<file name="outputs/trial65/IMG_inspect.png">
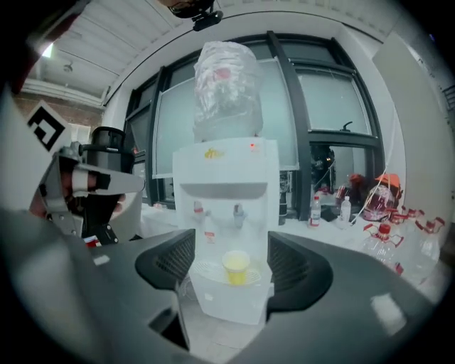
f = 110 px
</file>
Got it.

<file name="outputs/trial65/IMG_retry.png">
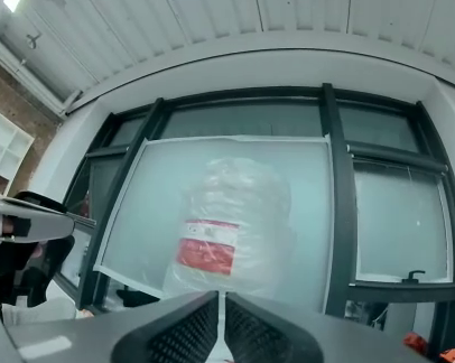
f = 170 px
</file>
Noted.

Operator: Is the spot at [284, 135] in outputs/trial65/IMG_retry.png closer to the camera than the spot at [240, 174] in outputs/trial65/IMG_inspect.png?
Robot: no
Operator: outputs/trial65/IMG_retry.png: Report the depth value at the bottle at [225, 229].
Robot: 31.2cm
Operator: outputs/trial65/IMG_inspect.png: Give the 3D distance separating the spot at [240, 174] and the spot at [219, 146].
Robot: 8.4cm
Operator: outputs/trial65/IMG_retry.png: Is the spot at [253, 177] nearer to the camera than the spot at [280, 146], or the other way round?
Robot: the spot at [253, 177]
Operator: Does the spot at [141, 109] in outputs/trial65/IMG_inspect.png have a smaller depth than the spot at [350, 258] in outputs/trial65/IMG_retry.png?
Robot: no
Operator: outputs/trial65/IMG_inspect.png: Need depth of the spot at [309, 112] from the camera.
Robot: 72.6cm
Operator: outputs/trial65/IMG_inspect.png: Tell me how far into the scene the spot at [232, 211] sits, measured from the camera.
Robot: 29.2cm
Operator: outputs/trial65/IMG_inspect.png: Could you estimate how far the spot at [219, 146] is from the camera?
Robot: 25.6cm
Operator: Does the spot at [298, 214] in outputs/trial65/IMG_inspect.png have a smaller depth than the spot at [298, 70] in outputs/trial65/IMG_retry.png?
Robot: yes
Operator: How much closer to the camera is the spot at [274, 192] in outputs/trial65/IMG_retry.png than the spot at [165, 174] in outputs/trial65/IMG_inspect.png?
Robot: 86.1cm
